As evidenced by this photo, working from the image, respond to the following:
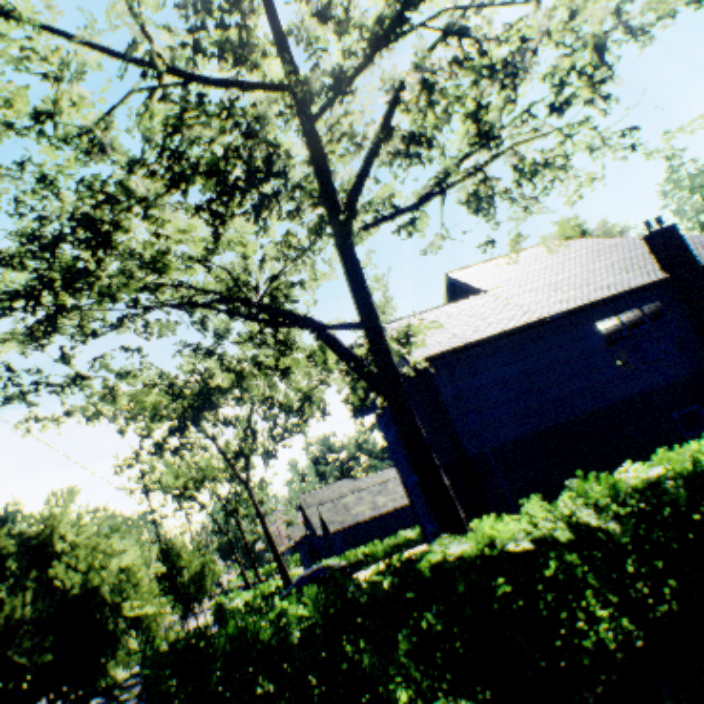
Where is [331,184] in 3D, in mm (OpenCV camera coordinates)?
(-411, -2893, 10350)

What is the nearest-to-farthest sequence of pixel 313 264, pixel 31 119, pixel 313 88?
pixel 313 88
pixel 31 119
pixel 313 264

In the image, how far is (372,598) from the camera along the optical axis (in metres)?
9.08

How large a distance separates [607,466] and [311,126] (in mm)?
16018

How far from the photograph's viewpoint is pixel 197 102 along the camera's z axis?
845 centimetres

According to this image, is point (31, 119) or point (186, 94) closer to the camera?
point (186, 94)

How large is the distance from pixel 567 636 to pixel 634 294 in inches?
651

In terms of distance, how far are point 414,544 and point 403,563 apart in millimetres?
39809

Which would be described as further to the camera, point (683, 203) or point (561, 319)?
point (683, 203)

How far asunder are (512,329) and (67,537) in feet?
50.7

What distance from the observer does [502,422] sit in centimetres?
2090

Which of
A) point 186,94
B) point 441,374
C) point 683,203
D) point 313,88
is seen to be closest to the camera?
point 313,88

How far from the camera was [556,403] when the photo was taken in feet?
70.3

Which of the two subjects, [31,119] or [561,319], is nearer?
[31,119]

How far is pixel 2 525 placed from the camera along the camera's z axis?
32.6 feet

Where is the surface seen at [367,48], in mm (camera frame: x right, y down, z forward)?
(189, -4708, 9340)

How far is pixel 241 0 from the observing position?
8.20m

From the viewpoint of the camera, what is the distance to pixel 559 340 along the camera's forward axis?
22205 mm

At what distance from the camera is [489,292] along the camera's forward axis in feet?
82.2

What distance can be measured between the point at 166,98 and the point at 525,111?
582 centimetres

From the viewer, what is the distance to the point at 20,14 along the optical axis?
7434 millimetres

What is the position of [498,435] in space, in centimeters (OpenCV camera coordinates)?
(459, 265, 2074)

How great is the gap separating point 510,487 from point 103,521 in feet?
40.7
